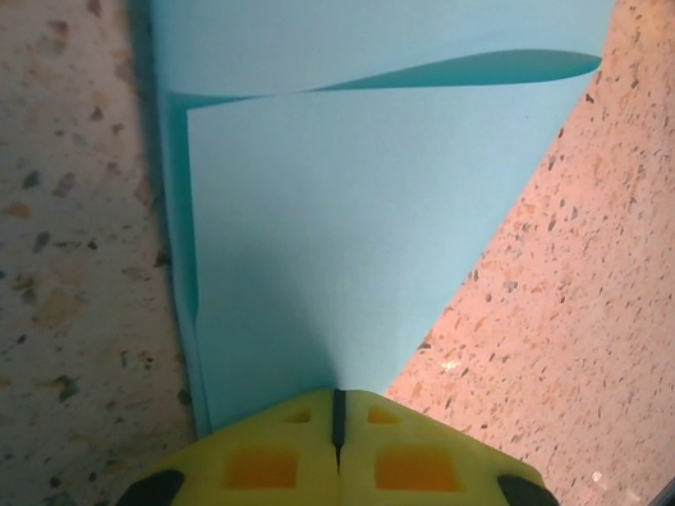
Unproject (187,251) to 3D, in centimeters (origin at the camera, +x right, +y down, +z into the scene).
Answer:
(-2.0, 0.0, 6.7)

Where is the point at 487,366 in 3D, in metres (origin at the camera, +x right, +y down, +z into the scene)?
(0.038, 0.028, 0.126)

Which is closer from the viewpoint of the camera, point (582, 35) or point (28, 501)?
point (28, 501)

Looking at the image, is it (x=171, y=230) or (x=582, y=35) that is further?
(x=582, y=35)

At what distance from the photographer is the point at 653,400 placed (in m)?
0.22

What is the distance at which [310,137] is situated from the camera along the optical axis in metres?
0.07

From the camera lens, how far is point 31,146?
0.174 feet

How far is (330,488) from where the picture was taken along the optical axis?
0.199ft

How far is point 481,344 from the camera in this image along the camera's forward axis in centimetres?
12.1

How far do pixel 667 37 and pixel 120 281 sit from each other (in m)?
0.14

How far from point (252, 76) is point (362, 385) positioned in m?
0.06

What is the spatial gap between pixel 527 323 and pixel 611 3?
0.08 metres

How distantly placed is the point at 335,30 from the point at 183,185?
30 mm

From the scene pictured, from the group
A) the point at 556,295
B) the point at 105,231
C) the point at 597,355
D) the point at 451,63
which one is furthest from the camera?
the point at 597,355

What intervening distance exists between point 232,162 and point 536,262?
0.09 metres

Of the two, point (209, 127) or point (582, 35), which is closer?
point (209, 127)

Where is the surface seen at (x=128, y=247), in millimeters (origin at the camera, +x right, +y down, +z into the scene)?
(-27, -1, 63)

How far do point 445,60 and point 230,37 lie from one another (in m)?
0.04

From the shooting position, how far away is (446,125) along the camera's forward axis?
8.7cm

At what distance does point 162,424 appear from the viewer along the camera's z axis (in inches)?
2.95

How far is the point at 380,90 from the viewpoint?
0.08 m

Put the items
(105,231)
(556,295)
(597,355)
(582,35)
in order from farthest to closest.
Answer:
(597,355) > (556,295) > (582,35) > (105,231)

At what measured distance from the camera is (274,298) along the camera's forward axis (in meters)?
0.08
